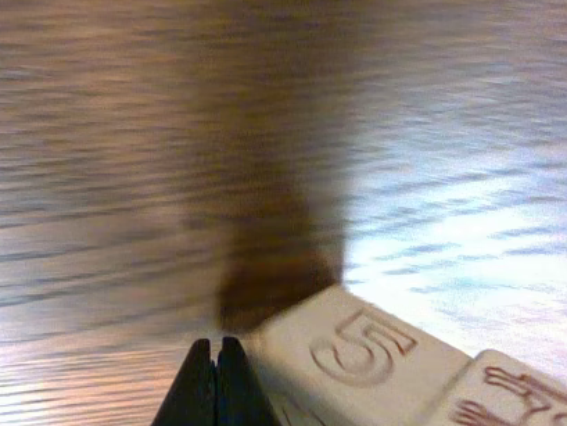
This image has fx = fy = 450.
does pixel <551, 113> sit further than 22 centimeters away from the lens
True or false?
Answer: False
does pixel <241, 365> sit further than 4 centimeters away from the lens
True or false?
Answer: True
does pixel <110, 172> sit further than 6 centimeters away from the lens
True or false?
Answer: True
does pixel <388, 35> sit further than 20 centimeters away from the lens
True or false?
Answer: False
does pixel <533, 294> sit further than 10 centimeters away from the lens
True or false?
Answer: True
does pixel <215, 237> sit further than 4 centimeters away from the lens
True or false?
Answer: True
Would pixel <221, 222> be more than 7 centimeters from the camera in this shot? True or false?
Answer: True
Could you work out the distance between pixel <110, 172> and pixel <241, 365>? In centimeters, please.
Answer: The actual distance between pixel <110, 172> and pixel <241, 365> is close to 4.3 centimeters.
